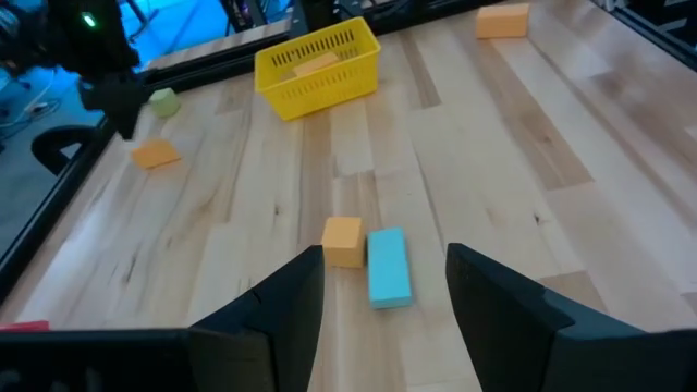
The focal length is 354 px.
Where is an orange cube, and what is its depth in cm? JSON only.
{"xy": [343, 239], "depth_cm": 27.1}
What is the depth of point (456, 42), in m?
0.479
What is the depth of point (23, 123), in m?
2.922
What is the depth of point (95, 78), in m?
0.330
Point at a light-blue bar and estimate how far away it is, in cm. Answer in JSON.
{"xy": [389, 267], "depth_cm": 26.2}
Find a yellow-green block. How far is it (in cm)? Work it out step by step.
Pixel: (163, 103)
Edge pixels: (151, 109), (178, 96)
Apparent span = √((178 - 151)² + (109 - 96)²) = 30 px
Real span ≈ 4.3 cm
Distance from the camera = focal length · real span / apparent span = 354 · 4.3 / 30 = 50.7 cm
